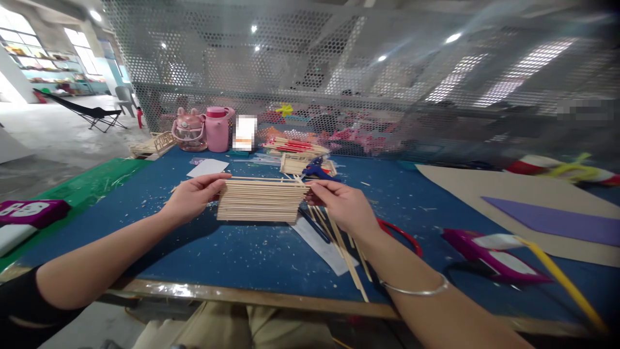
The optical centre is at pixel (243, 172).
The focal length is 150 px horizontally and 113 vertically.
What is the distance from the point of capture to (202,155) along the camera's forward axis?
0.575m

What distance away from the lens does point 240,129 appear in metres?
0.586

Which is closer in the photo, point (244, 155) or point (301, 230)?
point (301, 230)

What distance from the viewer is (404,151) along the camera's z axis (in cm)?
64.0

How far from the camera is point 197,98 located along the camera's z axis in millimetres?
530

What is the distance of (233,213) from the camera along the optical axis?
0.281 m

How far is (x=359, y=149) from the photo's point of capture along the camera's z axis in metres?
0.635

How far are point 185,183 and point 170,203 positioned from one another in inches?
1.77

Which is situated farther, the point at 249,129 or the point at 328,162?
the point at 249,129

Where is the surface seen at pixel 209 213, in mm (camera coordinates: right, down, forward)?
(-71, 115, 322)

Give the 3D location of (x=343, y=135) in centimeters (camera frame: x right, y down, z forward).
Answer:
(46.3, -22.2, 71.1)

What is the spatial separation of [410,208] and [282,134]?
54.6 cm

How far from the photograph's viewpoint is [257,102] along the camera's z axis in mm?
527

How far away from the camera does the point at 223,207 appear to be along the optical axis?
27.7cm

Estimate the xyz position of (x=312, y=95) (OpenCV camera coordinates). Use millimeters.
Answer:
(226, -334, 504)

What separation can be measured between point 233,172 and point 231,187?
0.214 meters

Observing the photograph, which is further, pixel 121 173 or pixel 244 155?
pixel 244 155

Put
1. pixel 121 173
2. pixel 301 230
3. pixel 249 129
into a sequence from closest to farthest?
pixel 301 230 → pixel 121 173 → pixel 249 129

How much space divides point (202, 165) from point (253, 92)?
14.15 inches

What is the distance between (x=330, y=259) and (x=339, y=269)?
0.019m

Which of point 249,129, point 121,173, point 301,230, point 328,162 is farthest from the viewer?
point 249,129

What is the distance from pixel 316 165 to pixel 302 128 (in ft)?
1.126

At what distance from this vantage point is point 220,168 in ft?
1.601
